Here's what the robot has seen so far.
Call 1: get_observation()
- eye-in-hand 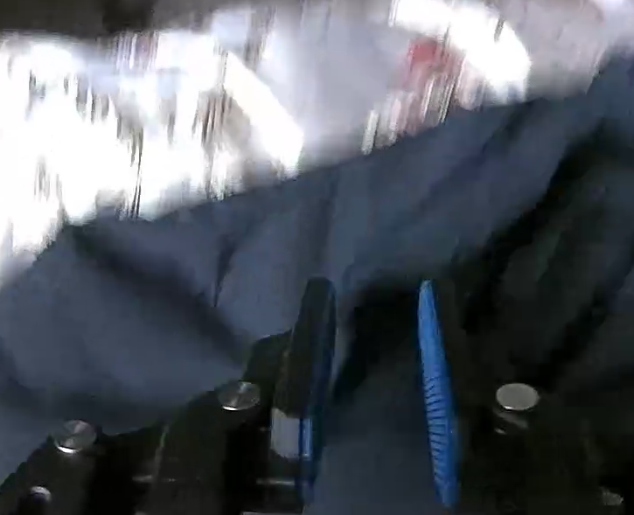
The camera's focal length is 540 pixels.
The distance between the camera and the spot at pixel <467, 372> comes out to 4 in.
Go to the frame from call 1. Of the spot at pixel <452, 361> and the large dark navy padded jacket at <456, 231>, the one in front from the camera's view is the spot at pixel <452, 361>.
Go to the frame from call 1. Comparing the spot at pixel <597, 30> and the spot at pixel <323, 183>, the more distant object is the spot at pixel <597, 30>.
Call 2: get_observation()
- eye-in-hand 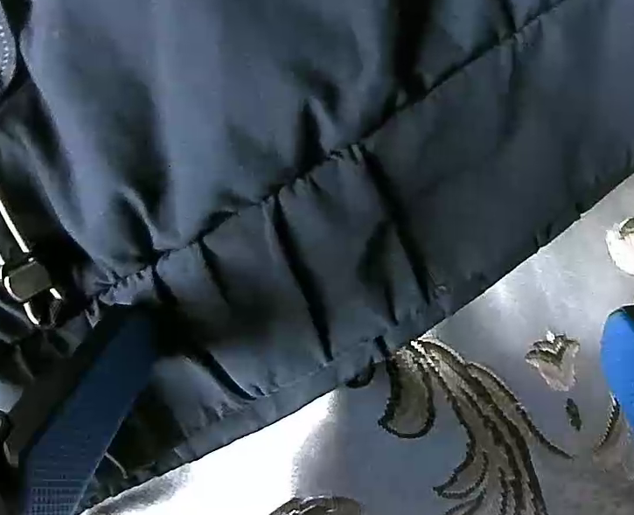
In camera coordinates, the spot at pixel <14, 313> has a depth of 7 in.
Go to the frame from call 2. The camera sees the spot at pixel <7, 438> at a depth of 3 in.
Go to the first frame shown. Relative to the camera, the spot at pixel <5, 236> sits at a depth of 8 in.
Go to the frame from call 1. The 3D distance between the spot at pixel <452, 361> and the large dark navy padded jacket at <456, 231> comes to 4 in.
